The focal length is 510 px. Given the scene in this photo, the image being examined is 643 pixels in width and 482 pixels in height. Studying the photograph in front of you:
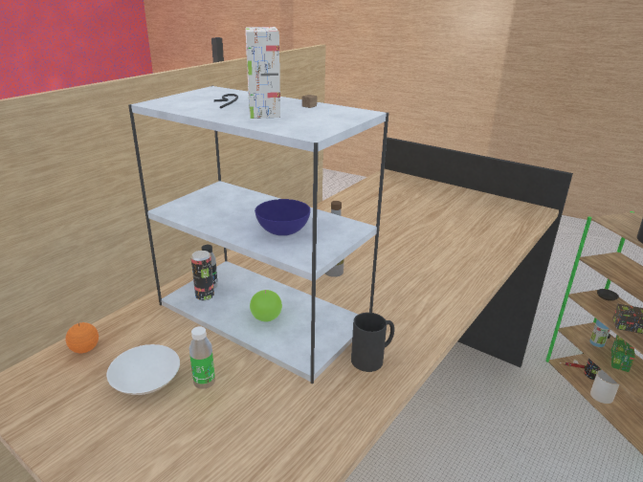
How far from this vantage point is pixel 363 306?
1.40 meters

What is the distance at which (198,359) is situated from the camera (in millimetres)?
1065

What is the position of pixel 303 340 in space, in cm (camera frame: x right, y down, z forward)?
(-4.4, 24.5, 123.7)

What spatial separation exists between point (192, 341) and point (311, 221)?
0.39 m

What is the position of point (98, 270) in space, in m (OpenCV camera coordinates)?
(-0.763, 0.100, 1.684)

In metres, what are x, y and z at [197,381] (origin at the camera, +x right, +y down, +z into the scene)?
(-0.272, 0.308, 1.096)

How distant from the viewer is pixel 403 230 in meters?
1.83

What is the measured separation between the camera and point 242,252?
1.10 m

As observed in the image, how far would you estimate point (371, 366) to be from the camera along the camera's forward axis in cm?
116.6

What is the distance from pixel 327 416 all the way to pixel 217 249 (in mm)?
1236

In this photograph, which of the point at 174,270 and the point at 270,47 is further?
the point at 174,270

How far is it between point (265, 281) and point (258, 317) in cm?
21.5

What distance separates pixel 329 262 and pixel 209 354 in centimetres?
32.7

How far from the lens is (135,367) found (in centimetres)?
114.8

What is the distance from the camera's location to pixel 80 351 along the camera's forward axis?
3.837 ft

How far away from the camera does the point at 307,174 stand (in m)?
2.54

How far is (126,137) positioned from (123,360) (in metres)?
0.81

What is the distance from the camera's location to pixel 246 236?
1140mm

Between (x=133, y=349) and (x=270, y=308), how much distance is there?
33.9 centimetres
